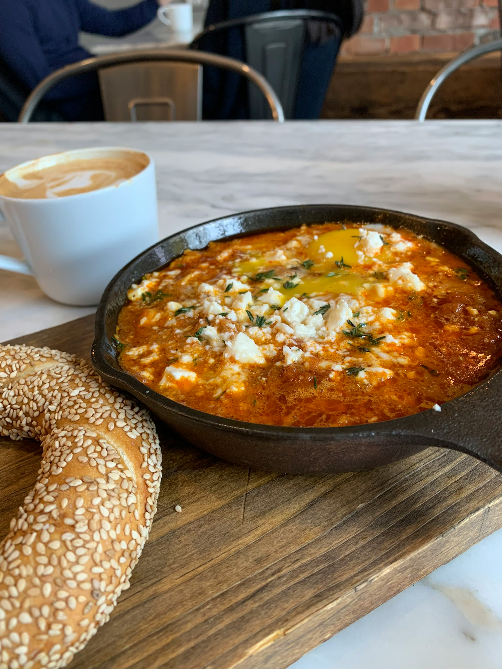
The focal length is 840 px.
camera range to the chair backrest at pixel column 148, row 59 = 1161 millimeters
